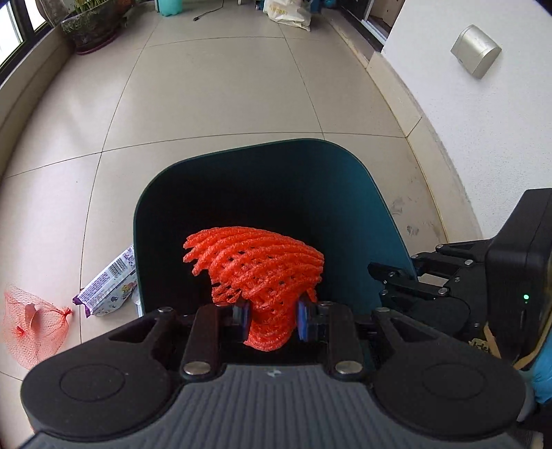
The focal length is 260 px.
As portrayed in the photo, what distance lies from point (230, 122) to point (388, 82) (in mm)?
528

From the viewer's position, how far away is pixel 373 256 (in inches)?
9.78

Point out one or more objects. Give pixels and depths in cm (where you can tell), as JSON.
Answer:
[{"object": "red mesh bag", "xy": [33, 326]}, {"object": "purple wrapper", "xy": [109, 285], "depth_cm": 36.9}, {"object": "floor", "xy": [224, 86], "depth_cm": 65.2}, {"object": "teal bin", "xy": [345, 207], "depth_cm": 28.2}, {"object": "orange foam net", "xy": [257, 268]}]

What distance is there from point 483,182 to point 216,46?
0.931 m

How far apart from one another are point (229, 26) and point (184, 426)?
3.967ft

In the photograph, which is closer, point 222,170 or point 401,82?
point 222,170

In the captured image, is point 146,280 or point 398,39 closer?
point 146,280

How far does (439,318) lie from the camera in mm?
129

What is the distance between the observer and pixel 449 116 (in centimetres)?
49.2

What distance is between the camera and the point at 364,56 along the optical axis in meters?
0.776

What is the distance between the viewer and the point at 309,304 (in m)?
0.108

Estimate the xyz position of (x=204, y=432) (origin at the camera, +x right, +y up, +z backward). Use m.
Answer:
(-0.014, -0.040, -0.038)

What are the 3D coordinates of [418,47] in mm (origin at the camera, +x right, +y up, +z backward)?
(409, 519, -511)

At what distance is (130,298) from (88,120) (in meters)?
0.554

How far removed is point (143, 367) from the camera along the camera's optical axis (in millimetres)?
55

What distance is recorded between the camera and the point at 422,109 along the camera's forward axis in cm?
58.2

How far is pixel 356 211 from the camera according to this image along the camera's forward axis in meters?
0.267

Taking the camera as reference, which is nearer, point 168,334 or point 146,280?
point 168,334
